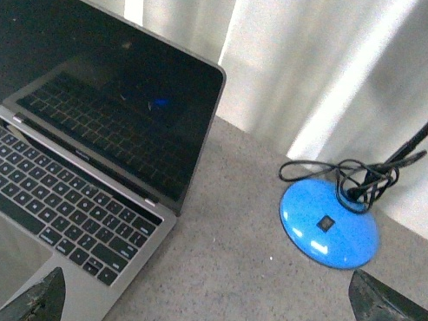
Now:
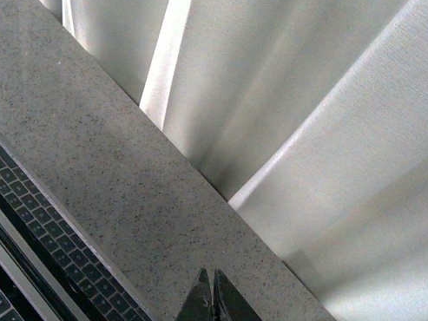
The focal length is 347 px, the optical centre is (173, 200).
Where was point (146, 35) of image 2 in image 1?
[117, 3]
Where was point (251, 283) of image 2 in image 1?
[230, 148]
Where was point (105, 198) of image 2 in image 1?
hidden
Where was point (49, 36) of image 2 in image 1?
hidden
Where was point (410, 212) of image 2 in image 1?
[314, 62]
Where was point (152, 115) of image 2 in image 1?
hidden
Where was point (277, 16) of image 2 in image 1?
out of view
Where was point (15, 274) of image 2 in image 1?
[72, 158]
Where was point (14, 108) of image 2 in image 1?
hidden
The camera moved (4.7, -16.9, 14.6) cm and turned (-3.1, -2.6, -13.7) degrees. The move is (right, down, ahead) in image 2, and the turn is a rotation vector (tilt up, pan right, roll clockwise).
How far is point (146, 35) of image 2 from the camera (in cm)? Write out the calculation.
Match in image 1: (117, 3)
Lens distortion: small
Without the rotation = (117, 3) rotated by (3.1, 2.6, 13.7) degrees = (183, -28)
Disparity in y = -28 - 35 = -63 px
Pixels from centre = -28 - 200 = -228 px
Depth = (focal length * move down - pixels from centre * move ahead) / disparity = (347 * (-16.9) - (-228) * 14.6) / (-63) = (-5864.3 - (-3328.8)) / (-63) = -2535.5 / (-63) = 40.2 cm
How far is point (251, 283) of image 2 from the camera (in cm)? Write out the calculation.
Match in image 1: (230, 148)
Lens distortion: small
Without the rotation = (230, 148) rotated by (3.1, 2.6, 13.7) degrees = (260, 145)
Disparity in y = 145 - 283 = -138 px
Pixels from centre = 145 - 200 = -55 px
Depth = (focal length * move down - pixels from centre * move ahead) / disparity = (347 * (-16.9) - (-55) * 14.6) / (-138) = (-5864.3 - (-803)) / (-138) = -5061.3 / (-138) = 36.7 cm
